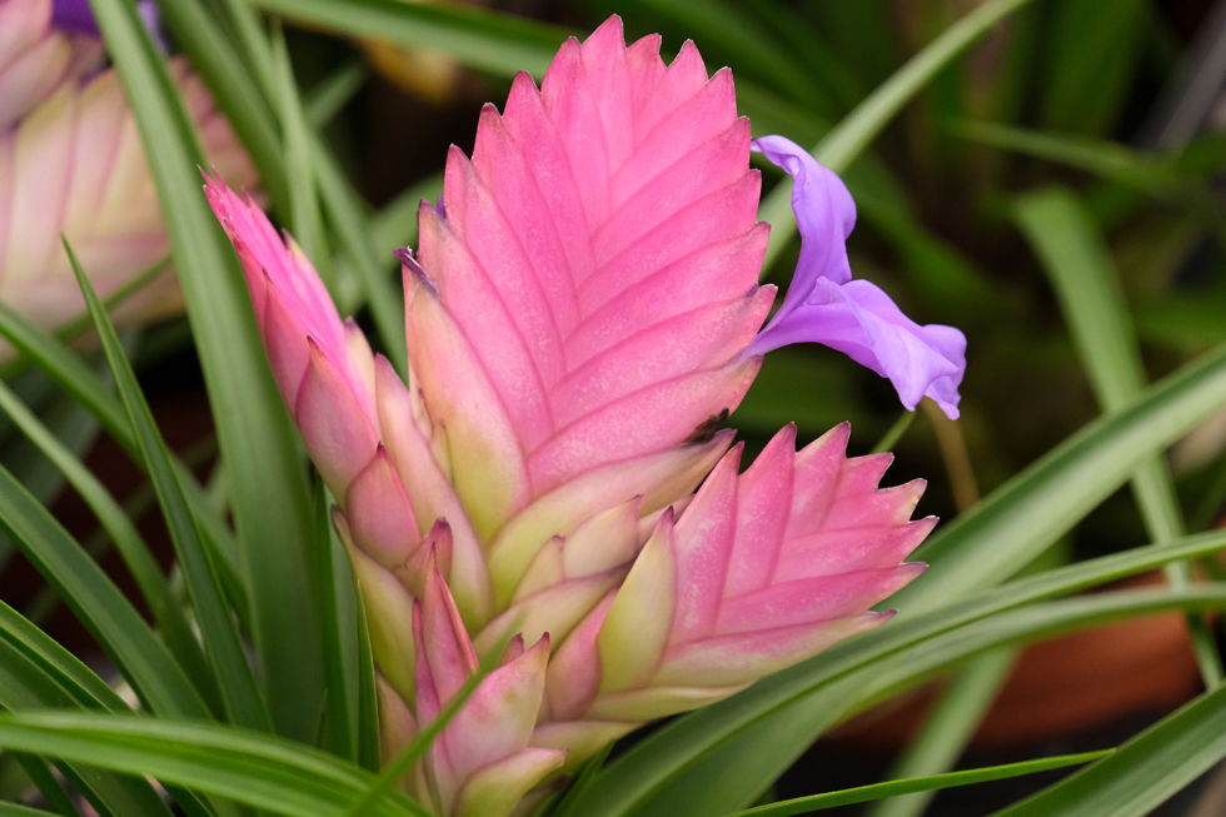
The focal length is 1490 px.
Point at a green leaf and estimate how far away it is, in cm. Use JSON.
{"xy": [180, 529], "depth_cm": 26.8}
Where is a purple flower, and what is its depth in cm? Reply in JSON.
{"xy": [853, 299], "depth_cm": 21.4}
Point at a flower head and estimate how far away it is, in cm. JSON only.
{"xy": [576, 431], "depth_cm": 22.6}
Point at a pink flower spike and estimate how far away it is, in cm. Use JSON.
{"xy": [743, 584], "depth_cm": 22.3}
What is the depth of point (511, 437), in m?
0.227
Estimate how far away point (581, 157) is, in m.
0.216
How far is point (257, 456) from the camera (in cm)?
28.1
